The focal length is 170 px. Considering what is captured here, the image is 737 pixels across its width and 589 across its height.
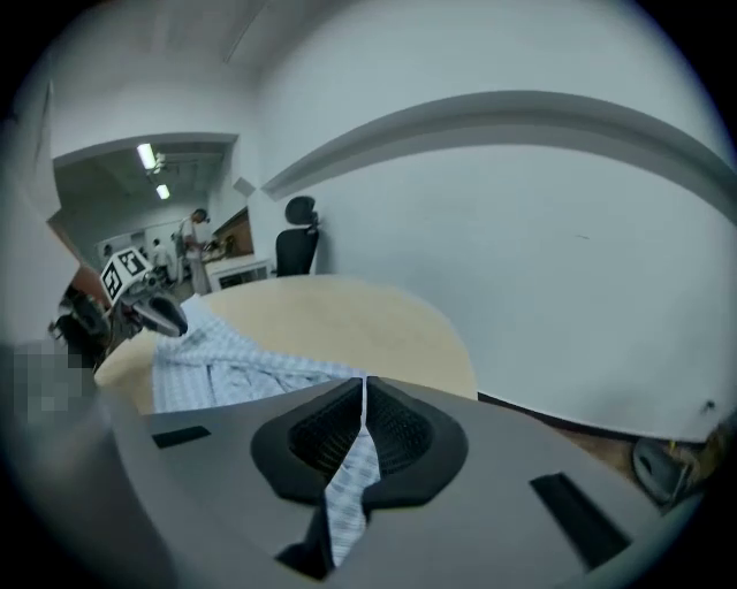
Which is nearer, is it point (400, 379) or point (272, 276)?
point (400, 379)

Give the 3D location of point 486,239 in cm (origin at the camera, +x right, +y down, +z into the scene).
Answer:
(51.1, -21.4, 63.5)

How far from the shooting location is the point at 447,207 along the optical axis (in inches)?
27.48

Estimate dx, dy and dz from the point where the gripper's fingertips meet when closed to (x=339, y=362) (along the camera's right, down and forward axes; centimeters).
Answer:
(-3.7, 7.2, 18.2)

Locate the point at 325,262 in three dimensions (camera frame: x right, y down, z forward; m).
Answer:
(-0.309, -0.220, 1.348)

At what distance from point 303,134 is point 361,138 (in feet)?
1.511

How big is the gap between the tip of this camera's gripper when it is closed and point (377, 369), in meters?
0.184

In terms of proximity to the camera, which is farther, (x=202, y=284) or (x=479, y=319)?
(x=202, y=284)

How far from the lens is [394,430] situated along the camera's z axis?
7.5 centimetres

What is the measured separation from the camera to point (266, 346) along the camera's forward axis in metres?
0.329

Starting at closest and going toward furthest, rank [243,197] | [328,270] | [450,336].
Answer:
[450,336]
[328,270]
[243,197]

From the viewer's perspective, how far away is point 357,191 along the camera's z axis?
970 millimetres

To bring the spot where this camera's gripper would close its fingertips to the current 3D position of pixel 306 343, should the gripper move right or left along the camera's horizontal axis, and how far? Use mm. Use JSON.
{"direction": "left", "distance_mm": 111}

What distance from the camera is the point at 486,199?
585 mm

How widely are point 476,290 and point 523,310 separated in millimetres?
228

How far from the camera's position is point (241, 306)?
52.7cm

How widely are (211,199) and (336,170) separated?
5338 mm

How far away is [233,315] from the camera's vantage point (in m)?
0.463

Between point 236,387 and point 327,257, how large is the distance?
1.170 m

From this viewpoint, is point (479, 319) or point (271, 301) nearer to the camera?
point (271, 301)

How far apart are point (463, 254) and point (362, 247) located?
591 mm

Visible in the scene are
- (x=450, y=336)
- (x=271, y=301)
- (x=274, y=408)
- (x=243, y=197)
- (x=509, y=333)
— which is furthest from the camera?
(x=243, y=197)

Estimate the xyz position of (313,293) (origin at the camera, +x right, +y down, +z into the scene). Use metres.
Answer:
(-0.181, 0.011, 0.612)

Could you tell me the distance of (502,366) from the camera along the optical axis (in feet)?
2.319

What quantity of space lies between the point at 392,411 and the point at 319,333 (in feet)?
1.057

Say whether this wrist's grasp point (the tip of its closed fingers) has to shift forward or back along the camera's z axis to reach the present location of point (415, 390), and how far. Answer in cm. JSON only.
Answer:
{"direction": "back", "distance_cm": 2.0}

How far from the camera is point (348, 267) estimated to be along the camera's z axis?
120.4cm
